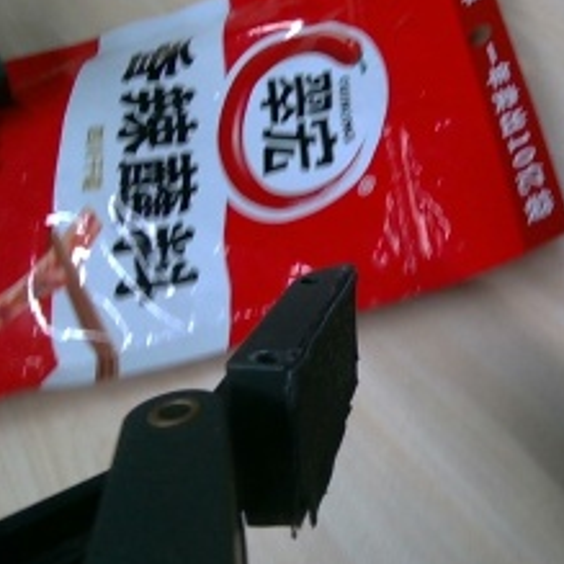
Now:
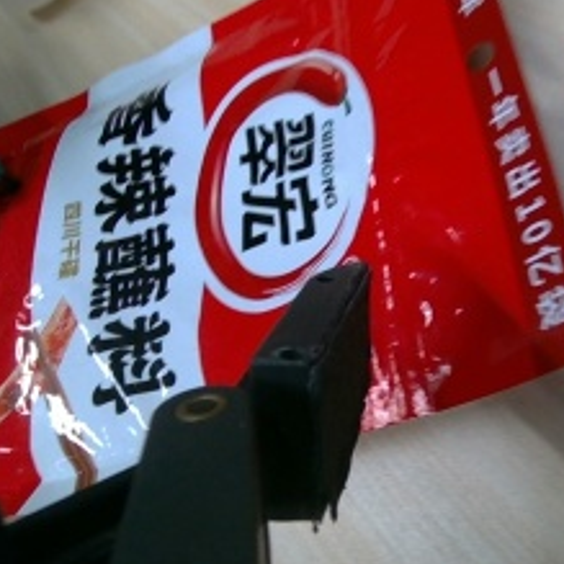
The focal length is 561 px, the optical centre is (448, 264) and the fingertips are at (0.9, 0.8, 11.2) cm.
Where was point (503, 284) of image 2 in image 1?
[499, 197]
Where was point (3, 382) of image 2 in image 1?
[23, 277]
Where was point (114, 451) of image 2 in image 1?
[136, 341]
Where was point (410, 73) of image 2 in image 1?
[420, 45]
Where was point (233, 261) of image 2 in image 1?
[255, 182]
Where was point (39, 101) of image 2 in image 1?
[47, 44]
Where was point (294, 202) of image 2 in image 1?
[315, 137]
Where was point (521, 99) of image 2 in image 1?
[512, 65]
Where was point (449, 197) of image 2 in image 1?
[452, 135]
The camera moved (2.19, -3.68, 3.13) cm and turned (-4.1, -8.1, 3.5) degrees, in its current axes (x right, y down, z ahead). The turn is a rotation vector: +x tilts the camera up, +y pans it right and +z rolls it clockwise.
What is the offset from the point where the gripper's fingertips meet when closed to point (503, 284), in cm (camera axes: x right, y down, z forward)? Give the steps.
Same point in image 1: (499, 197)
Lens distortion: small
With the camera's turn undone = (499, 197) rotated by (4.1, 8.1, -3.5) degrees = (576, 148)
Disparity in y = 148 - 284 = -136 px
Pixels from centre = 148 - 264 = -116 px
Depth = (focal length × move down - pixels from centre × move ahead) / disparity = (561 × (-3.68) - (-116) × 3.13) / (-136) = (-2064.48 - (-363.08)) / (-136) = -1701.4 / (-136) = 12.5 cm
Right of the camera = (x - centre x) × depth / focal length = (503 - 448) × 12.5 / 561 = 1.2 cm
Down from the camera = (y - centre y) × depth / focal length = (284 - 264) × 12.5 / 561 = 0.4 cm
Offset = (right, down, depth) - fingertips = (1.2, 0.4, 12.5) - (0.9, 0.8, 11.2) = (0.3, -0.4, 1.3) cm
Between the fingers? maybe
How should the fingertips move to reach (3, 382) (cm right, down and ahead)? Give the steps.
Same point in image 1: (23, 277)
Lens distortion: small
With the camera's turn undone = (23, 277) rotated by (4.1, 8.1, -3.5) degrees = (137, 259)
Disparity in x = 137 - 3 = 134 px
Pixels from centre = 137 - 448 = -311 px
Depth = (focal length × move right - pixels from centre × move ahead) / disparity = (561 × 2.19 - (-311) × 3.13) / 134 = (1228.59 - (-973.43)) / 134 = 2202.02 / 134 = 16.4 cm
Right of the camera ≈ -13.2 cm
Down from the camera ≈ 3.5 cm
Offset = (right, down, depth) - fingertips = (-13.2, 3.5, 16.4) - (0.9, 0.8, 11.2) = (-14.1, 2.7, 5.2) cm
Between the fingers? no
